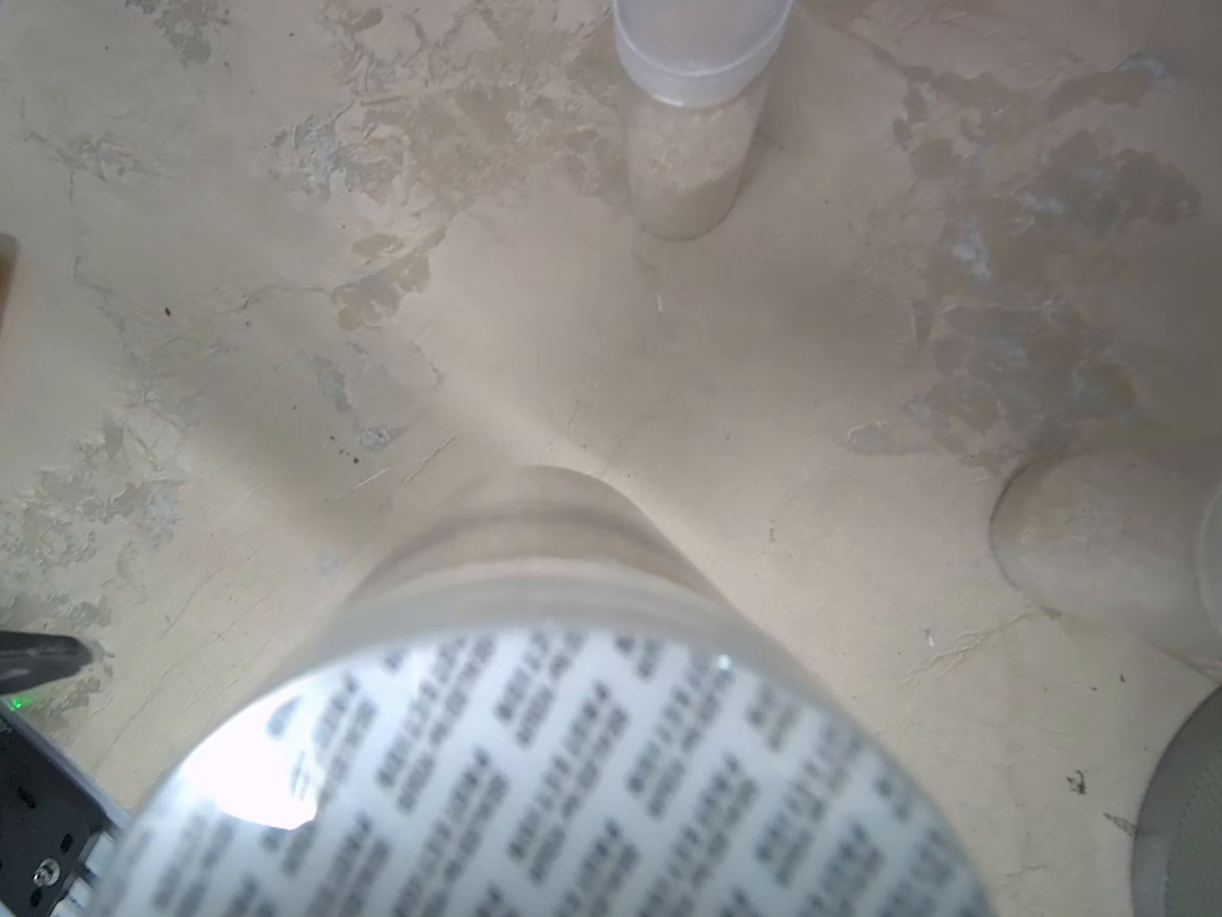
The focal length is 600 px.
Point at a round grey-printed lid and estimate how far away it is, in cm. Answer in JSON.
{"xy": [713, 873], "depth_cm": 5.5}
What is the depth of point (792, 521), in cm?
28.3
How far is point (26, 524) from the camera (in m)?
0.361
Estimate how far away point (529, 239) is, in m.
0.313
